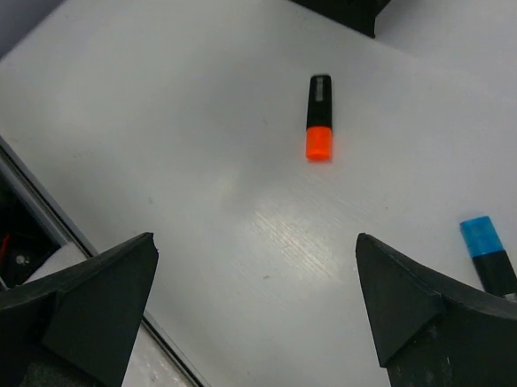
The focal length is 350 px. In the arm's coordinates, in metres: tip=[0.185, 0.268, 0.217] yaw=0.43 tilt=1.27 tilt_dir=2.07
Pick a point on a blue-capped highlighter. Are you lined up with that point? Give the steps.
Blue-capped highlighter: at (493, 249)
Going straight down, the gripper lands at: (312, 296)
Offset right in the image ≈ 0.158 m
Offset up in the image ≈ 0.032 m
Image right, in the arm's axes = (cos(yaw), sin(yaw)) = (cos(0.43), sin(0.43)) = (0.909, 0.417)
Image up, in the arm's axes = (-sin(yaw), cos(yaw)) = (-0.417, 0.909)
Move = offset right * image right + offset up * image up = 0.158 * (0.909, 0.417) + 0.032 * (-0.417, 0.909) = (0.130, 0.095) m
Goal = tip + move = (0.185, 0.268) + (0.130, 0.095) = (0.315, 0.363) m
Distance to move = sqrt(0.130^2 + 0.095^2) = 0.161 m
Lined up (within 0.02 m)? 0.161 >= 0.02, so no
